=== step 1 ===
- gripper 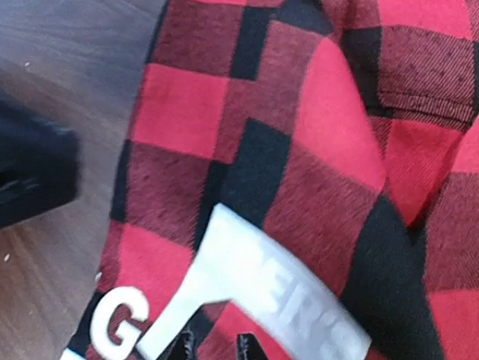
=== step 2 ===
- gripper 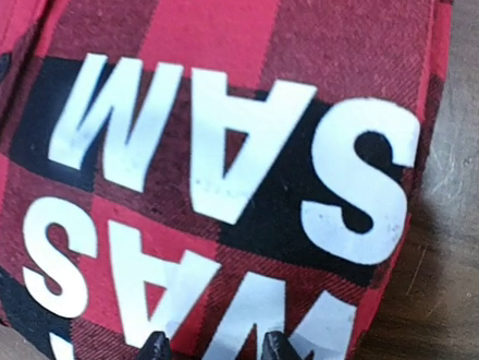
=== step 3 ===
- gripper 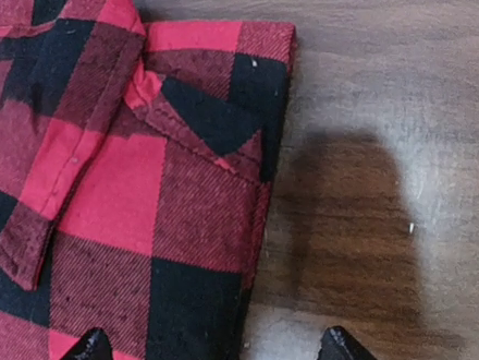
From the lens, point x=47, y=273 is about 5 inches away.
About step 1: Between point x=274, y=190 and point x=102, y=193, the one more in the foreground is point x=274, y=190.
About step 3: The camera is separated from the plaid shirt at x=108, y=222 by 5 inches.
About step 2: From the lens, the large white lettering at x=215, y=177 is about 4 inches away.
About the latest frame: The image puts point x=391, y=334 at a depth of 4 inches.
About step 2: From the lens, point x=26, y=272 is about 4 inches away.
